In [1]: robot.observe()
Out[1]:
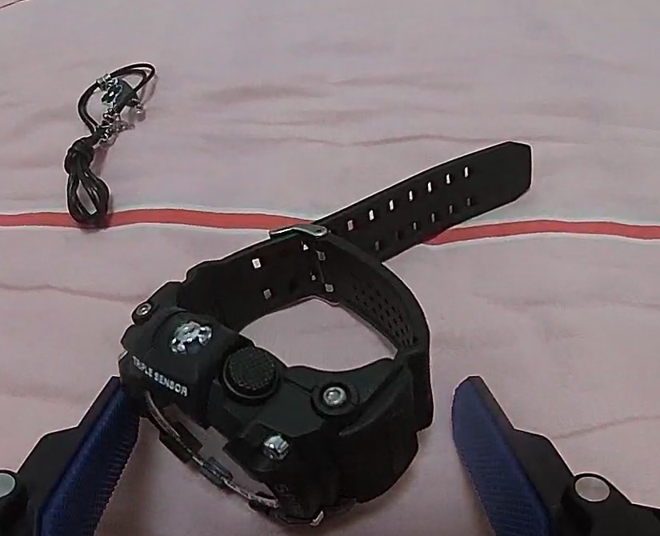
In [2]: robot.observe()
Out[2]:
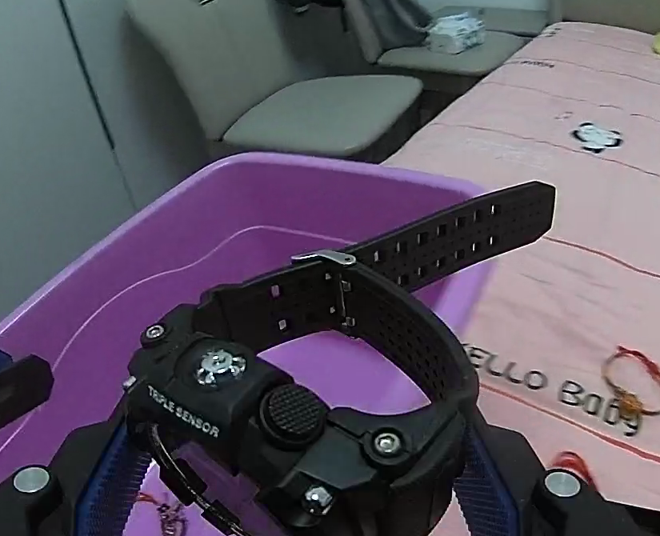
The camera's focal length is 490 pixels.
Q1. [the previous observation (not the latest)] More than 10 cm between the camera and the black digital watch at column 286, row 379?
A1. no

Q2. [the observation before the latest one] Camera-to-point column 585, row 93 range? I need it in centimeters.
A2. 17.7 cm

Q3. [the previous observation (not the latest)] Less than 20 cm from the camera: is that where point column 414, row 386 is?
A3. yes

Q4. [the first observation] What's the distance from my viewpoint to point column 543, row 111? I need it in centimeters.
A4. 17.0 cm

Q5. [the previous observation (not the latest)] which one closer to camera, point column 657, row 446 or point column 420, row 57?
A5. point column 657, row 446

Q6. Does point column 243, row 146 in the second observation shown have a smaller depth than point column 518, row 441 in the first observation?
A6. no

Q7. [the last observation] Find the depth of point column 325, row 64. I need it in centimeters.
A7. 164.7 cm

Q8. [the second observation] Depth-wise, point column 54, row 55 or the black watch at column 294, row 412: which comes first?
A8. the black watch at column 294, row 412

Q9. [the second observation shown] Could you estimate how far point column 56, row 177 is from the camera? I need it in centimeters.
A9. 101.3 cm

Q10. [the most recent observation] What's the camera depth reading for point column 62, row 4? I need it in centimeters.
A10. 87.5 cm

